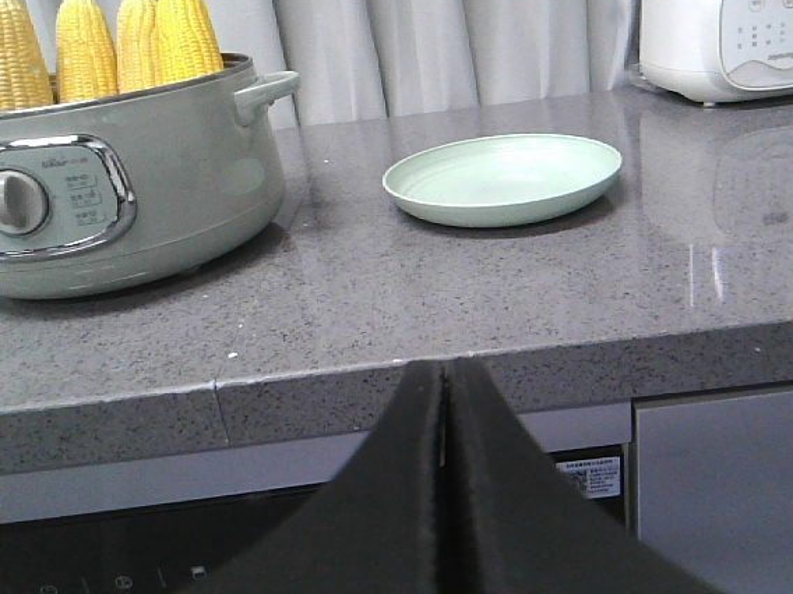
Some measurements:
Along the tool axis, the pot @ (131, 188) sits beyond the tool tip by 32.5 centimeters.
In the left-right direction, the pot @ (131, 188) is displaced from the claw by 19.5 centimeters to the left.
